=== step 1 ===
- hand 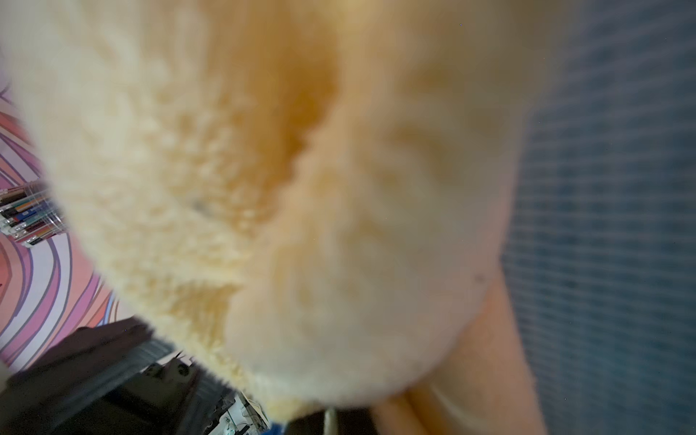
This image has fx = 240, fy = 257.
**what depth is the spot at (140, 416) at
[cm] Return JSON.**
{"result_cm": 9.8}

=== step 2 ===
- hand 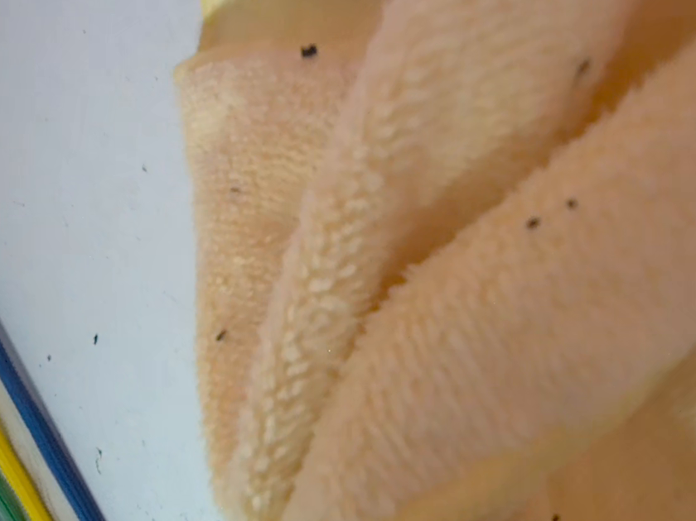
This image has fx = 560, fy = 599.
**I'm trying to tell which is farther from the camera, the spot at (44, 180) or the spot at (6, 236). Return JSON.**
{"result": "spot at (6, 236)"}

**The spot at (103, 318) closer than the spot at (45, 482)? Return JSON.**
{"result": true}

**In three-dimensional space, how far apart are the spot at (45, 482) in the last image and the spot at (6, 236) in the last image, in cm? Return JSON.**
{"result_cm": 14.9}

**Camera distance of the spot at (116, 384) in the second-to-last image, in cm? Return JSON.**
{"result_cm": 9.0}

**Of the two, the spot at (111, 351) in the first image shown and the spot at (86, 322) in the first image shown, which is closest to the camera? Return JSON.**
{"result": "spot at (111, 351) in the first image shown"}

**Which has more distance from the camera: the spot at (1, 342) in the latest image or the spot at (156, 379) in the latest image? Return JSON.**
{"result": "spot at (1, 342) in the latest image"}

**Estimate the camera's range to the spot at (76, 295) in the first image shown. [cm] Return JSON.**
{"result_cm": 52.3}

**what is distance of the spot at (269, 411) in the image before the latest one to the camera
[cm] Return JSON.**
{"result_cm": 9.1}

